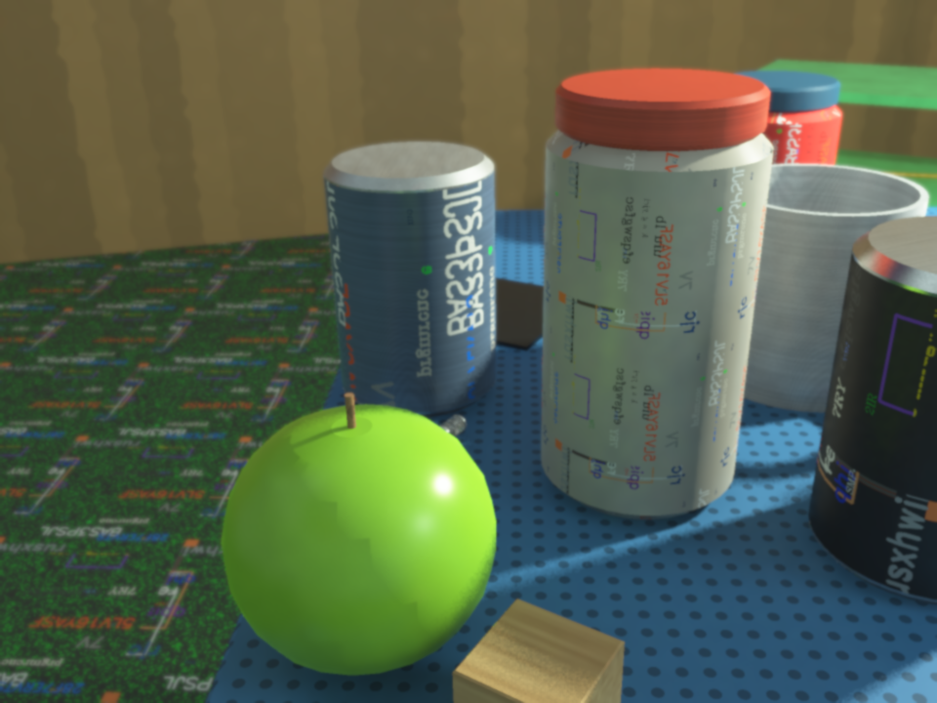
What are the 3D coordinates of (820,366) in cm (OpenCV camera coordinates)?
(15.4, 0.7, 40.1)

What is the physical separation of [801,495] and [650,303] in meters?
0.113

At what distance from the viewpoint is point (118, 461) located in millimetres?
2048

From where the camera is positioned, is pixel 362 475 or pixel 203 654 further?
pixel 203 654

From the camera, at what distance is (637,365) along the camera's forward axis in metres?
0.307

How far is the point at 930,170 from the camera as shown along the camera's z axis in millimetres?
1630

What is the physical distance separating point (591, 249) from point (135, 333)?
2598 mm

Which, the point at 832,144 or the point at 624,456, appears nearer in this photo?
the point at 624,456

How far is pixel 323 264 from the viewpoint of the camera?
3.195 metres

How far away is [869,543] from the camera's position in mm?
296

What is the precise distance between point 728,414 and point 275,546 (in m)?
0.170

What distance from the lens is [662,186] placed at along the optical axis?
0.280 metres

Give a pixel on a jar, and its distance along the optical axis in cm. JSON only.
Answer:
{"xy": [650, 284], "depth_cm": 29.4}

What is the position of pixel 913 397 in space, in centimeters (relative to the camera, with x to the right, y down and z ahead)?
(13.1, 1.4, 27.0)

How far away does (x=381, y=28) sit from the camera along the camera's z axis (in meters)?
3.246

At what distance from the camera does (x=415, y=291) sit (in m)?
0.382

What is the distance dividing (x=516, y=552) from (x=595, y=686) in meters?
0.100

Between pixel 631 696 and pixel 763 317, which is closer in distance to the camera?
pixel 631 696
